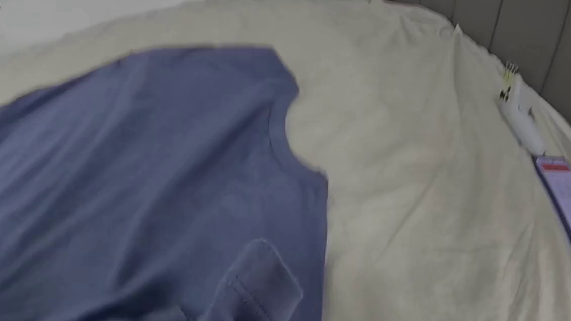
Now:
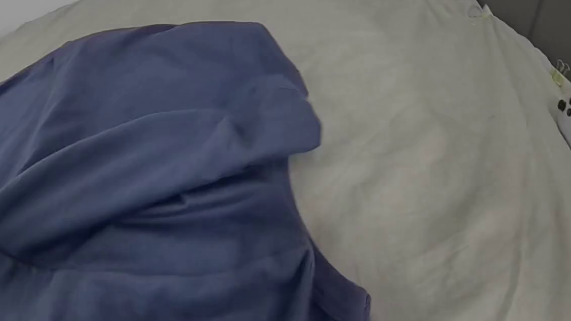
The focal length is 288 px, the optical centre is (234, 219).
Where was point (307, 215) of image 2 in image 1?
[296, 150]
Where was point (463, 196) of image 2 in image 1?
[397, 145]
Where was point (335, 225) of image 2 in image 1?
[312, 155]
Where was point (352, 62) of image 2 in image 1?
[333, 73]
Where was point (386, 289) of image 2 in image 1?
[341, 184]
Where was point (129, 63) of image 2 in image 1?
[186, 69]
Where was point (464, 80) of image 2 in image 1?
[417, 82]
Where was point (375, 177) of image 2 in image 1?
[338, 134]
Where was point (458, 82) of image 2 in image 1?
[411, 83]
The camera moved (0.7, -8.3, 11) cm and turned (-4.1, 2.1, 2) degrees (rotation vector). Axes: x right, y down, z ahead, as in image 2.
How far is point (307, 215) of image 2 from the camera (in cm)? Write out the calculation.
Match in image 1: (296, 150)
Lens distortion: small
Without the rotation = (296, 150) rotated by (4.1, -2.1, -2) degrees = (283, 126)
Disparity in y = 126 - 215 = -89 px
Pixels from centre = 126 - 219 = -93 px
Depth = (focal length * move down - pixels from centre * move ahead) / disparity = (288 * (-8.3) - (-93) * 11) / (-89) = (-2390.4 - (-1023)) / (-89) = -1367.4 / (-89) = 15.4 cm
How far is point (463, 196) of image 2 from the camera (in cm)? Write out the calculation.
Match in image 1: (397, 145)
Lens distortion: too large to triangulate
Depth ~ 14.4 cm
